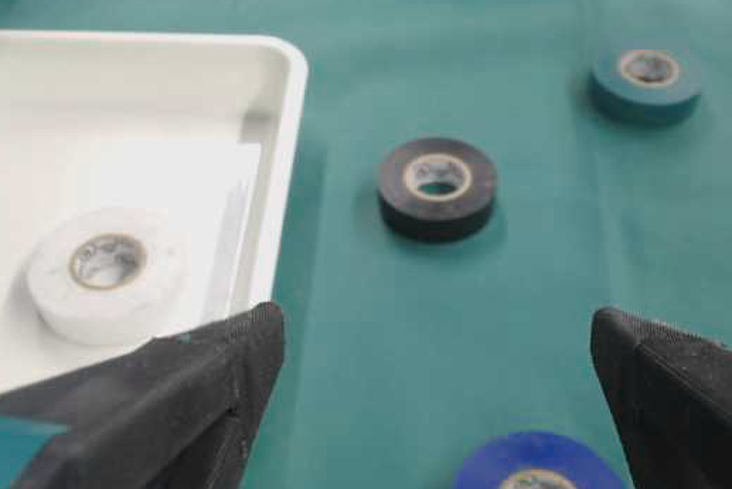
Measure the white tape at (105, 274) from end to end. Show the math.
True span ≈ 7.5 cm
Edges: (27, 277), (183, 277)
Apparent span = 183 − 27 = 156 px
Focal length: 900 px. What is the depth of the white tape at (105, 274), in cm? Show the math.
Distance from the camera = focal length × true span / apparent span = 900 × 7.5 / 156 = 43.3 cm
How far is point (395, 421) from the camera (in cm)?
41.6
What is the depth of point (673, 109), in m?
0.55
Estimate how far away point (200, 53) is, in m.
0.54
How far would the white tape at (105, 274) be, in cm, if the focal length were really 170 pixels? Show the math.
Distance from the camera = focal length × true span / apparent span = 170 × 7.5 / 156 = 8.2 cm
